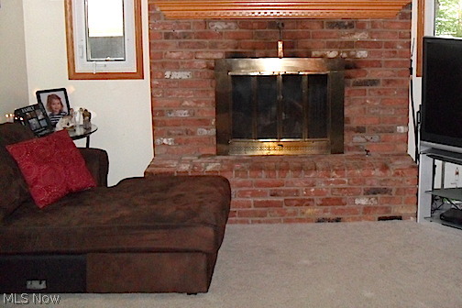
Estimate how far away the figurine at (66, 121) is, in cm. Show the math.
Edges: (55, 129), (74, 115)
Actual span ≈ 17.1 cm
Apparent span = √((74 − 55)² + (129 − 115)²) = 24 px
Focal length ≈ 590 px
Depth = focal length × actual span ÷ apparent span = 590 × 17.1 ÷ 24 = 420.4 cm
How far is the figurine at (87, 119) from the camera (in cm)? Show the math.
Edges: (86, 108), (86, 129)
Actual span ≈ 15.2 cm
Apparent span = 129 − 108 = 21 px
Depth = focal length × actual span ÷ apparent span = 590 × 15.2 ÷ 21 = 427.0 cm
